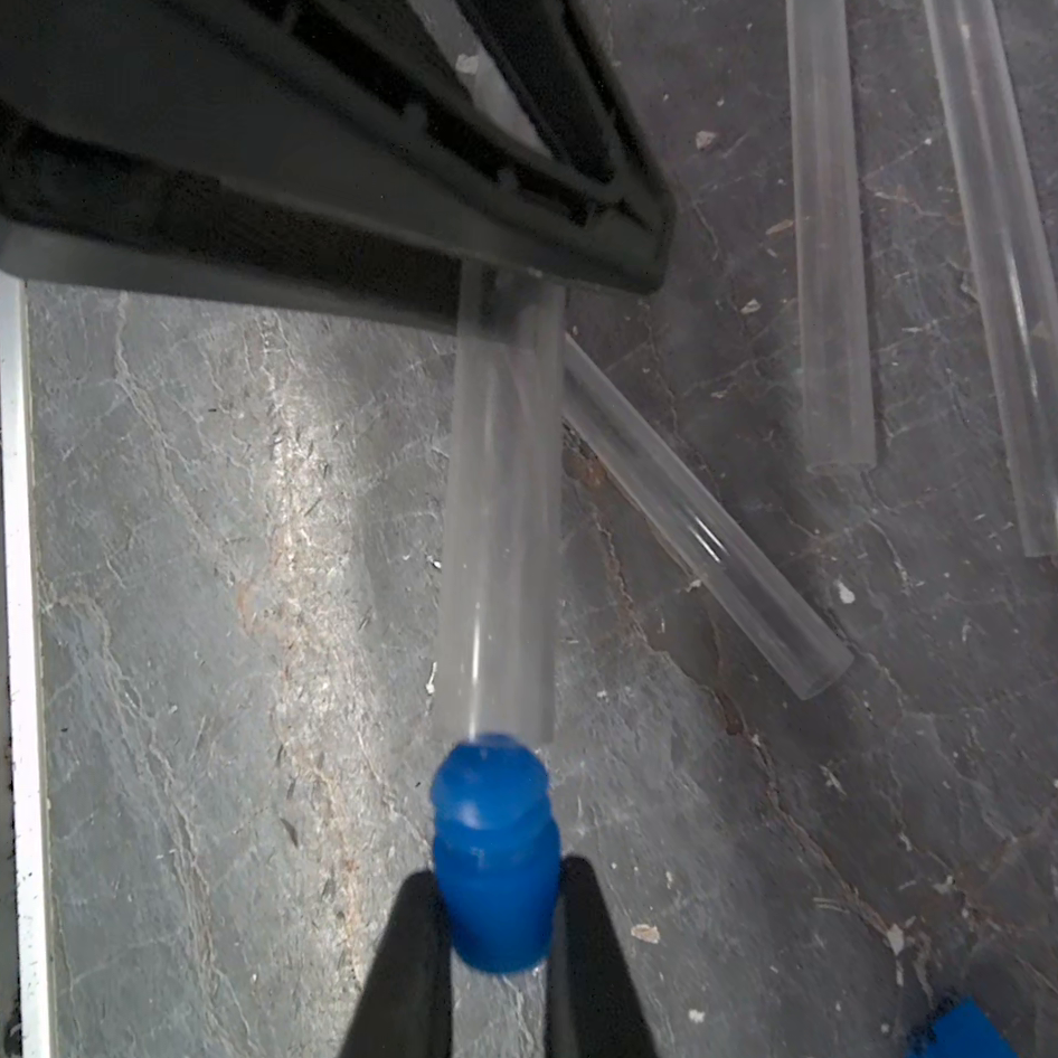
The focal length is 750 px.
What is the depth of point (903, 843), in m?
0.169
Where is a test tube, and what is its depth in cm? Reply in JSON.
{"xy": [1008, 247], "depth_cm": 17.4}
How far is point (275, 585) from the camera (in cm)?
20.8
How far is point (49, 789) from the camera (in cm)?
21.2
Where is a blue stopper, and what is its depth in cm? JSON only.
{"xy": [493, 843], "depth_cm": 8.4}
